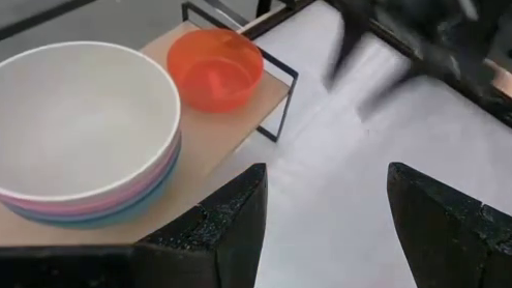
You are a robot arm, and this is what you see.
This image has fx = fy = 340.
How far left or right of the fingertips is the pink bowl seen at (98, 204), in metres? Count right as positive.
-0.155
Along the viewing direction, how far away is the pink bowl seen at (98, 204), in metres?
0.240
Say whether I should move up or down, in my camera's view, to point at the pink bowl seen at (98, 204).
down
